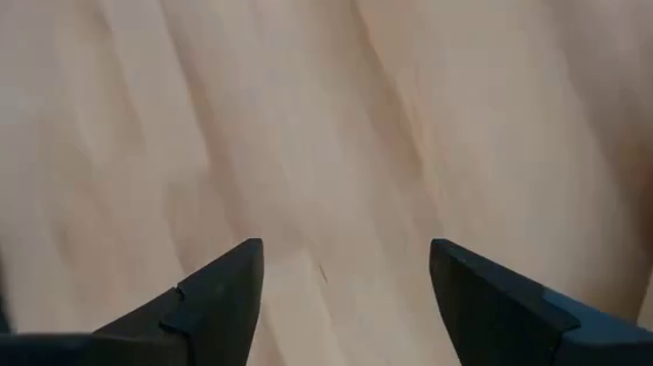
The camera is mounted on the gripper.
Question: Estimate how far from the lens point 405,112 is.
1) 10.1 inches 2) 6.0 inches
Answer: 1) 10.1 inches

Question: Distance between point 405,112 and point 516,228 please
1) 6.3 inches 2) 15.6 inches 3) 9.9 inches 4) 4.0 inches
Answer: 4) 4.0 inches

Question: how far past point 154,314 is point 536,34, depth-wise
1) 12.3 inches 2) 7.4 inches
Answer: 2) 7.4 inches

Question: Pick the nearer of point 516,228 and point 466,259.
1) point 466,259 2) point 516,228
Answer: 1) point 466,259

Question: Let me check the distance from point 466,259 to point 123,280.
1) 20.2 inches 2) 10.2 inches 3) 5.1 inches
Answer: 2) 10.2 inches

